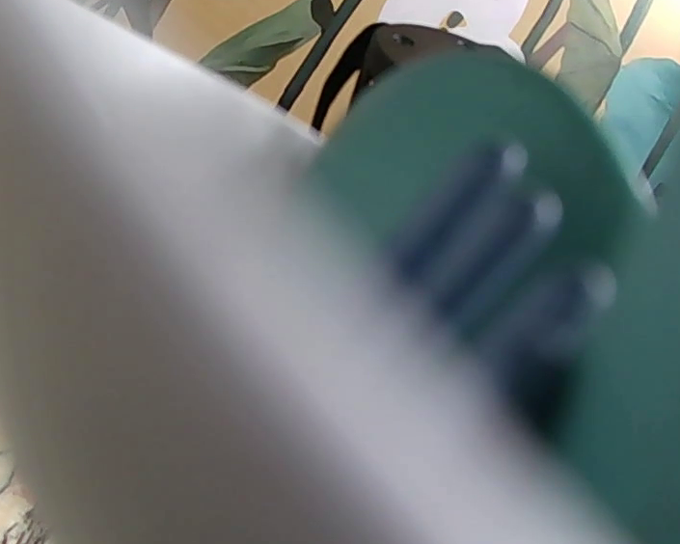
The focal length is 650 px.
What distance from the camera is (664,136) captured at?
0.694m

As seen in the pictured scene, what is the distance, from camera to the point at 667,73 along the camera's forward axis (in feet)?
2.169

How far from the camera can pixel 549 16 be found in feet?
2.090

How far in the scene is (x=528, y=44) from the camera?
2.136 ft

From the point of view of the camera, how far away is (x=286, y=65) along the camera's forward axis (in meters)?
0.663

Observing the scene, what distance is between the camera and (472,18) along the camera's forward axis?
0.640 meters

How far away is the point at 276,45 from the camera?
0.654m

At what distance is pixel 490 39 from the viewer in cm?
65.0
